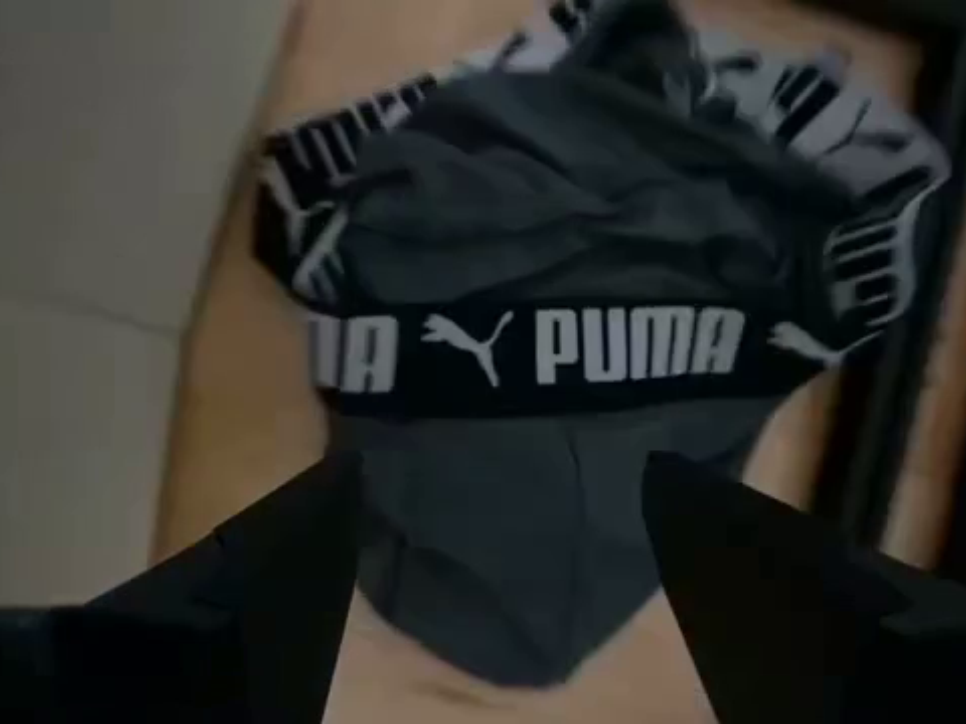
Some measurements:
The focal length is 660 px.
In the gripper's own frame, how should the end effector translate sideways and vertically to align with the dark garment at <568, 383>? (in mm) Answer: Right: 35 millimetres; down: 35 millimetres.
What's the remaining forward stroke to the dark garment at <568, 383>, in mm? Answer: 126 millimetres.
